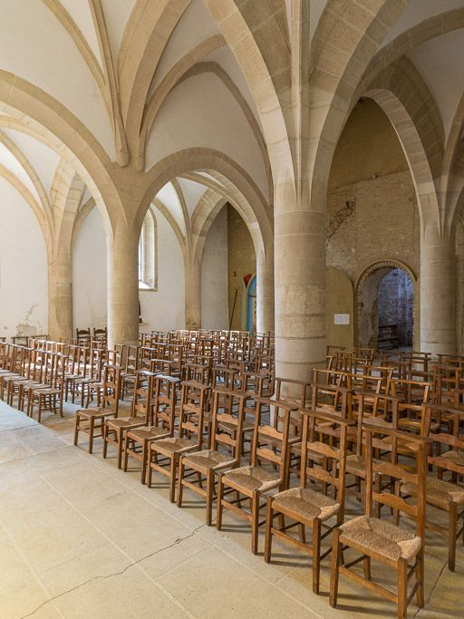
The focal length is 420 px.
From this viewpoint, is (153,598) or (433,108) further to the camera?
(433,108)

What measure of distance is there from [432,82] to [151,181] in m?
5.95

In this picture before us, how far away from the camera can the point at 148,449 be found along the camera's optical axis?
146 inches

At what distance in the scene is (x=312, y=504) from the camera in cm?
252

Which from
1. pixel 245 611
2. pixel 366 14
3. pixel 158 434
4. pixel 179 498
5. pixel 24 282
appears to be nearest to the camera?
pixel 245 611

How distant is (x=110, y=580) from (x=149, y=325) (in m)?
14.2

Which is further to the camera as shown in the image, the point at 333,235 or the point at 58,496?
the point at 333,235

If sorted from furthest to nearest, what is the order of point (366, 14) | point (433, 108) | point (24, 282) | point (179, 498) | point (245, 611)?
point (24, 282) > point (433, 108) > point (366, 14) > point (179, 498) > point (245, 611)

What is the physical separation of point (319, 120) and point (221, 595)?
4.99m

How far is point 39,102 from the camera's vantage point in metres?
7.62

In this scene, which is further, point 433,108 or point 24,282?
point 24,282

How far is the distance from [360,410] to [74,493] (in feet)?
7.98

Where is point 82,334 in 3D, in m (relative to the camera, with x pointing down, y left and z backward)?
(0.84, 4.94, -14.05)

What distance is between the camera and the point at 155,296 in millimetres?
16531

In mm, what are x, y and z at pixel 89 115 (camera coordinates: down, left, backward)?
(-3718, 2736, -8125)

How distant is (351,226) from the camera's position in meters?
13.7

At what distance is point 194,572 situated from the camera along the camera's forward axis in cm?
248

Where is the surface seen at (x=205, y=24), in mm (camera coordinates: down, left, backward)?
(-5317, 498, -7895)

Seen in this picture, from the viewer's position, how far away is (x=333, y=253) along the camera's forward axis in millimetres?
14070

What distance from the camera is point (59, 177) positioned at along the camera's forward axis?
39.1ft

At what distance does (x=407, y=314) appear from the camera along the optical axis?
16.6 meters

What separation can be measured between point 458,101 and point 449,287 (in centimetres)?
374

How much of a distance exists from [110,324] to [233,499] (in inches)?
238
